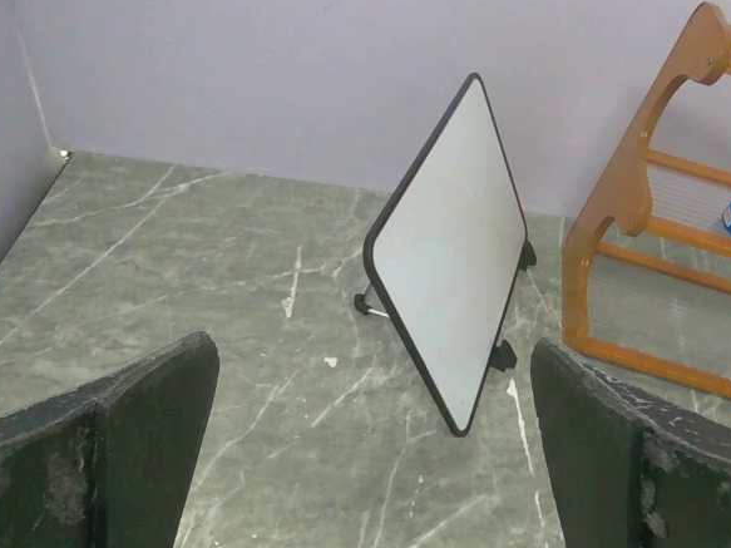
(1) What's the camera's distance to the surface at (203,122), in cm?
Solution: 65.2 cm
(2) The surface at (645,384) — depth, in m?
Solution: 0.547 m
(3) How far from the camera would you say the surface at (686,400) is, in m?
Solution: 0.540 m
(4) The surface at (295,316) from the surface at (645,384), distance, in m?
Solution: 0.369 m
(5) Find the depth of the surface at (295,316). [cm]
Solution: 54.4 cm
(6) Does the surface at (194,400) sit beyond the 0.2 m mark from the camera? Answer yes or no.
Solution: no
